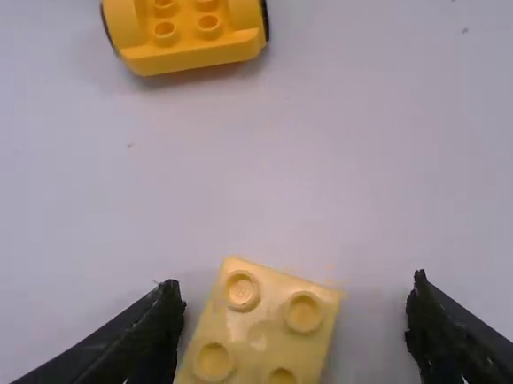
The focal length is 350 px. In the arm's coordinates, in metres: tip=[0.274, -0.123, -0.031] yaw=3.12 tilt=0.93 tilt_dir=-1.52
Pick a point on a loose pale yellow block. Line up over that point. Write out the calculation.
Loose pale yellow block: pixel (261, 326)
Going straight down, the gripper lands at: (292, 300)
Offset right in the image ≈ -0.007 m
Offset up in the image ≈ -0.007 m
Image right, in the arm's axes = (cos(yaw), sin(yaw)) = (cos(3.12), sin(3.12)) = (-1.000, 0.022)
Image up, in the arm's axes = (-sin(yaw), cos(yaw)) = (-0.022, -1.000)
Move = offset right × image right + offset up × image up = -0.007 × (-1.000, 0.022) + (-0.007) × (-0.022, -1.000) = (0.007, 0.007) m
Target = tip + move = (0.274, -0.123) + (0.007, 0.007) = (0.281, -0.116) m
Distance to move = √(0.007² + 0.007²) = 0.010 m
Lined up before the move (within 0.02 m)? 0.010 < 0.02, so yes
